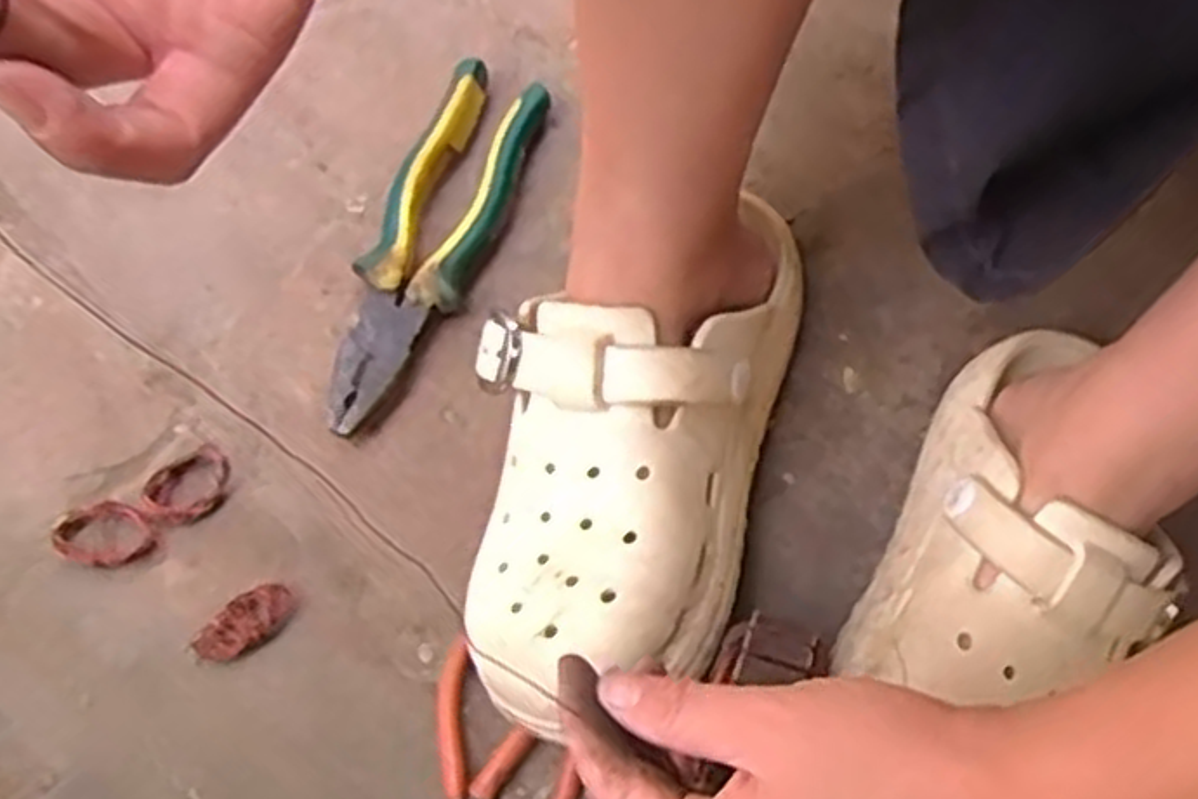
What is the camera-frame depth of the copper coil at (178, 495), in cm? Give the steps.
Edges: (144, 511), (230, 466)
Physical size across the view ≈ 4.3 cm
Size in the image = √((230 − 144)² + (511 − 466)²) = 97 px
Focal length ≈ 1120 px
Depth = focal length × physical size ÷ size in the image = 1120 × 4.3 ÷ 97 = 49.6 cm
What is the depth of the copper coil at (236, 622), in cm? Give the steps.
Edges: (198, 657), (291, 590)
Physical size across the view ≈ 5.0 cm
Size in the image = √((291 − 198)² + (657 − 590)²) = 115 px
Depth = focal length × physical size ÷ size in the image = 1120 × 5.0 ÷ 115 = 48.7 cm
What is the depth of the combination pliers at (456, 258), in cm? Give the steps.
Edges: (523, 90), (350, 436)
Physical size across the view ≈ 18.2 cm
Size in the image = √((523 − 350)² + (436 − 90)²) = 387 px
Depth = focal length × physical size ÷ size in the image = 1120 × 18.2 ÷ 387 = 52.7 cm
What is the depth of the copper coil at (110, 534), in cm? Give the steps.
Edges: (55, 550), (151, 521)
Physical size across the view ≈ 4.4 cm
Size in the image = √((151 − 55)² + (550 − 521)²) = 100 px
Depth = focal length × physical size ÷ size in the image = 1120 × 4.4 ÷ 100 = 49.3 cm
